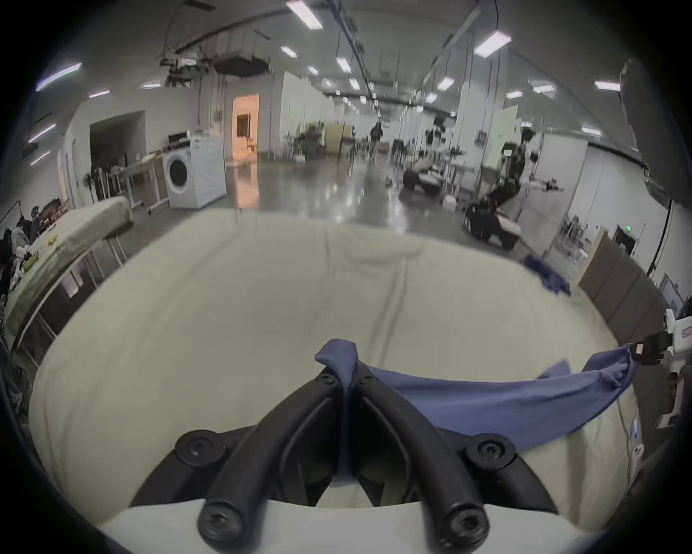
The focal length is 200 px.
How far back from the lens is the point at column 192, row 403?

0.191 m

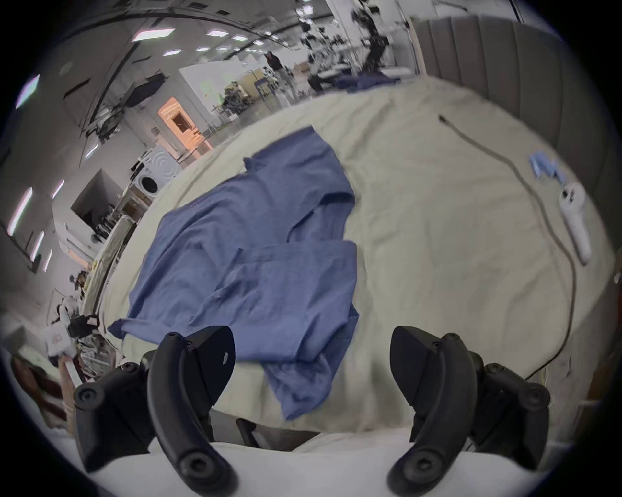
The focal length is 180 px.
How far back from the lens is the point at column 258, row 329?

0.188 m

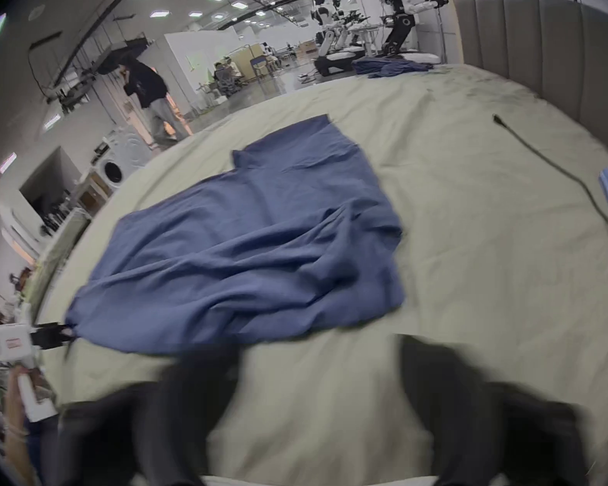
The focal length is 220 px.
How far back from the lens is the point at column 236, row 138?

0.543 m

